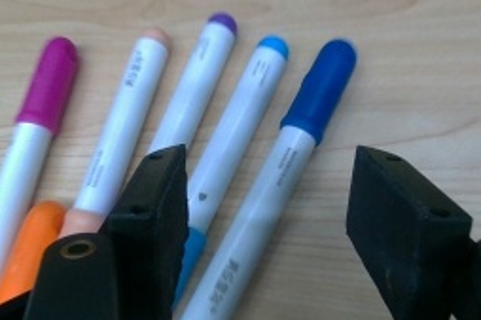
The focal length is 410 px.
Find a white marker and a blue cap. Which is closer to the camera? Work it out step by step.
White marker: pixel (228, 275), depth ≈ 13.9 cm
Blue cap: pixel (328, 76), depth ≈ 16.1 cm
Compare the depths: 13.9 < 16.1
Closer: white marker
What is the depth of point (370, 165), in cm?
9.4
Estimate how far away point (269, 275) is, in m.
0.15
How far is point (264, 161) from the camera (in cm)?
16.7
